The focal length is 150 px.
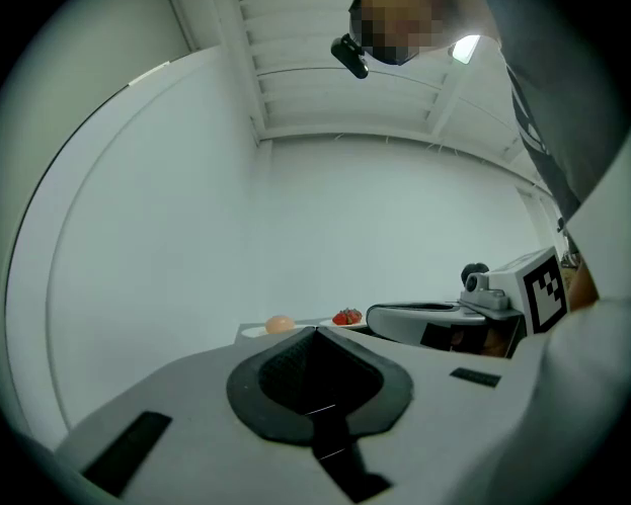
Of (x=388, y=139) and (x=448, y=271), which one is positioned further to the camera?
(x=388, y=139)

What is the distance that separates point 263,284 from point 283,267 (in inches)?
7.04

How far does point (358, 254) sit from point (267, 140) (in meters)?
1.491

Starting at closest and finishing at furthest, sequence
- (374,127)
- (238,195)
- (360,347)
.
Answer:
(360,347), (238,195), (374,127)

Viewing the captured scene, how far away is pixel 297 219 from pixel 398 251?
2.711 feet

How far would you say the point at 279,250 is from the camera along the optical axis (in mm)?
1096

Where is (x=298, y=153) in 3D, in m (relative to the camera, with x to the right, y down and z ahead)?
(-0.172, -0.998, 1.369)

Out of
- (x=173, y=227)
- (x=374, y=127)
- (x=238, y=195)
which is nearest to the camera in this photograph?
(x=173, y=227)

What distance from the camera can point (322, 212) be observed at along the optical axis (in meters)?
1.184

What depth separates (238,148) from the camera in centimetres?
95.9

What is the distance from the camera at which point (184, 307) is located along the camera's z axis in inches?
18.29

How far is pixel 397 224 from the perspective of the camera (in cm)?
115.8

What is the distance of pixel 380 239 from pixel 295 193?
2.575ft

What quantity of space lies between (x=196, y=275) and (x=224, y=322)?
30.3 cm

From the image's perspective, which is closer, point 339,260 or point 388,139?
point 339,260

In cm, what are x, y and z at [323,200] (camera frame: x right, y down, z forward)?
(6.7, -42.4, 121.3)

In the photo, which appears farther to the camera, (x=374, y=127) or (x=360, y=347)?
(x=374, y=127)

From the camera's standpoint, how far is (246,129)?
1.067 m

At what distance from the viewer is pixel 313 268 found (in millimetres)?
1063

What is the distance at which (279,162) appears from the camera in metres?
1.337

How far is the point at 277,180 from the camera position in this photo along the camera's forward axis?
1.272m

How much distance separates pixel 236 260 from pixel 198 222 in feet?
1.260

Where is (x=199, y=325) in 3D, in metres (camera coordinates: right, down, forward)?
(-0.491, 0.309, 0.518)
